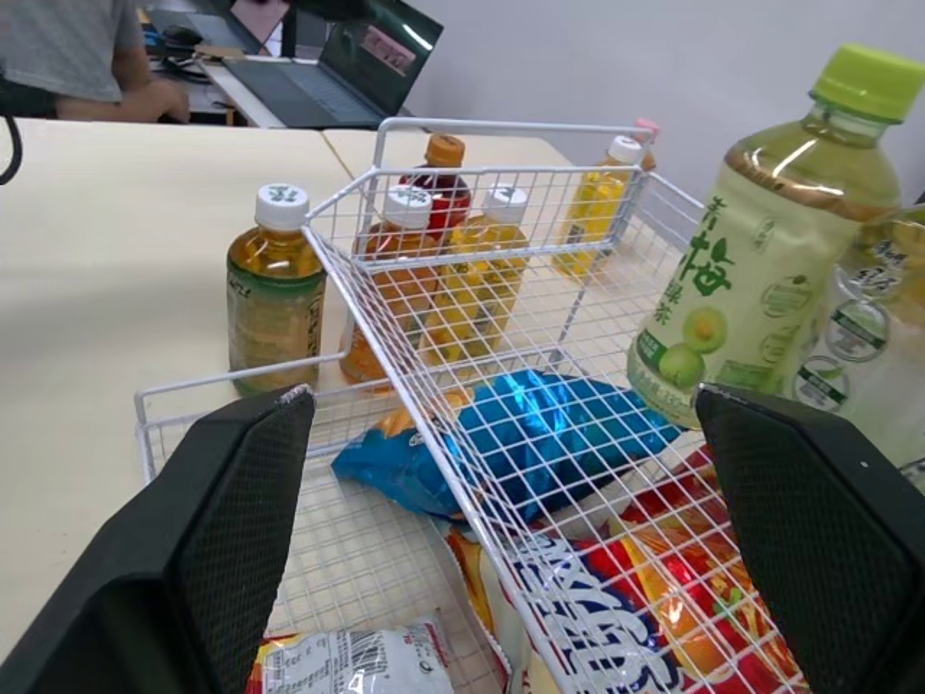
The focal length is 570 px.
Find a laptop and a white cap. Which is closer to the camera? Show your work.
Laptop: at (362, 80), depth ≈ 119.1 cm
White cap: at (284, 206), depth ≈ 30.3 cm
Compare the depths: 30.3 < 119.1
Closer: white cap
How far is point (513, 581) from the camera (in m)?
0.142
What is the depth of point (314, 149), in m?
0.689
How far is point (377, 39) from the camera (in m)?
1.160
